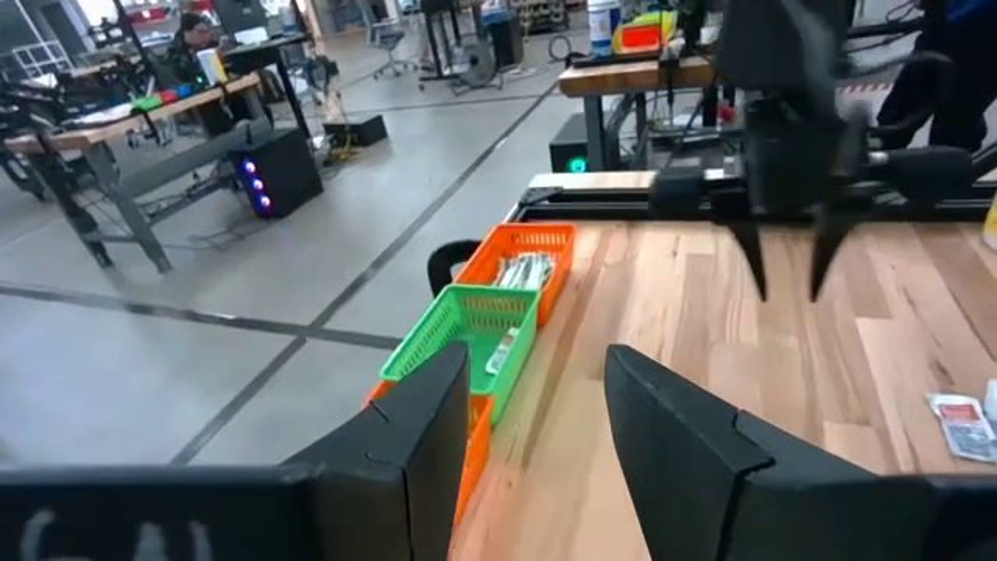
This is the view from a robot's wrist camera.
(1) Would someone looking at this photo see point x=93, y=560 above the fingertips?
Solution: No.
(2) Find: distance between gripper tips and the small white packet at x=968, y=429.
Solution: Approx. 0.437 meters.
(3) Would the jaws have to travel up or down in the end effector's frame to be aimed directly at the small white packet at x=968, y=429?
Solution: Down.
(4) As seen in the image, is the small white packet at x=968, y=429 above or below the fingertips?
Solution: Below.
